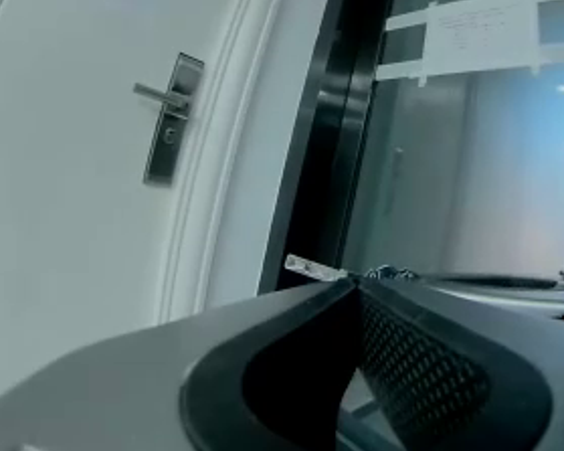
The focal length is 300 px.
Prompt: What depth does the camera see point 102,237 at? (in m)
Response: I'd estimate 0.703 m.

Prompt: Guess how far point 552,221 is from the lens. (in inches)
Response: I'd say 18.1 in.

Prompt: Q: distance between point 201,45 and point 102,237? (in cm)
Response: Around 52.4 cm.

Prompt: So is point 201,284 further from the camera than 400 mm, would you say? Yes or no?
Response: yes

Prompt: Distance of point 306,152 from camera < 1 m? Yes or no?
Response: yes

